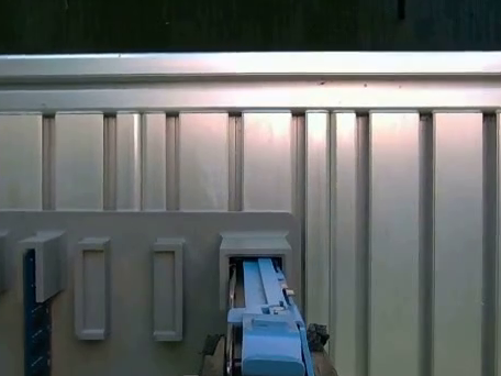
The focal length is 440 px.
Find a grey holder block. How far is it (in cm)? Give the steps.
Pixel: (168, 275)
Endpoints: (168, 239), (168, 341)
Size in the image = 341 - 239 = 102 px
Physical size ≈ 6.0 cm
Distance from the camera = focal length × physical size / size in the image = 440 × 6.0 / 102 = 25.9 cm
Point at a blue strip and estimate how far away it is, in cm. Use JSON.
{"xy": [36, 312], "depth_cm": 25.2}
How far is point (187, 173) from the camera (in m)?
0.273
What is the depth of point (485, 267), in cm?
27.1
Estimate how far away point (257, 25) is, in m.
1.088
